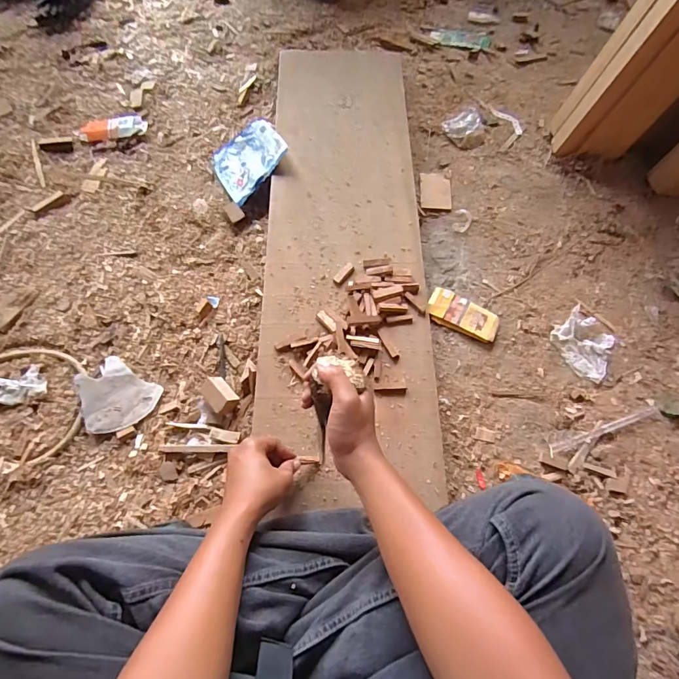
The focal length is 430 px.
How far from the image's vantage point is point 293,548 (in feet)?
1.608

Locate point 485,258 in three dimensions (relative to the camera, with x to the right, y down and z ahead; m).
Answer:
(0.276, -0.154, 0.810)

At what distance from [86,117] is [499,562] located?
1.183 metres

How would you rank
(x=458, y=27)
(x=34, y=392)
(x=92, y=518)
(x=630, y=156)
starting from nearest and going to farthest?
(x=92, y=518), (x=34, y=392), (x=630, y=156), (x=458, y=27)

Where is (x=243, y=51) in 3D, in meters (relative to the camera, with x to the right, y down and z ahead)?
(-0.243, -0.727, 1.082)

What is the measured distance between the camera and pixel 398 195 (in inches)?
32.11

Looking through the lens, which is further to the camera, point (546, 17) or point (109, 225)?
point (546, 17)

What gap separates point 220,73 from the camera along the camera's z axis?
3.464 feet

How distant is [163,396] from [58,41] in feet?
3.421

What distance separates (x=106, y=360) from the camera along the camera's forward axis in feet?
2.326

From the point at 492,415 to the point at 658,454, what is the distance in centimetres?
25.8

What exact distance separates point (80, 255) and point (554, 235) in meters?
0.913

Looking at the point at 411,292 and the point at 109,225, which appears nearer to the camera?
the point at 411,292

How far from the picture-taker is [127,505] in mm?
636

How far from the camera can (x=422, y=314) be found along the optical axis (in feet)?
2.345

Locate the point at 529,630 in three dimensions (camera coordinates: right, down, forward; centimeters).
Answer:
(13.9, 21.2, 31.3)

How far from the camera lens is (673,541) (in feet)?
2.014

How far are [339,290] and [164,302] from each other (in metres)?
0.322

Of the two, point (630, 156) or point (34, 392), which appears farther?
point (630, 156)

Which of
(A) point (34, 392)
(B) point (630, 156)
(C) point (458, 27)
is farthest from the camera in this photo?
(C) point (458, 27)

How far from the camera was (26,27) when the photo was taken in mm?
1135

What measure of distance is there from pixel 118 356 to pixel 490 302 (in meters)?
0.650

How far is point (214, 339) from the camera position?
2.439 feet
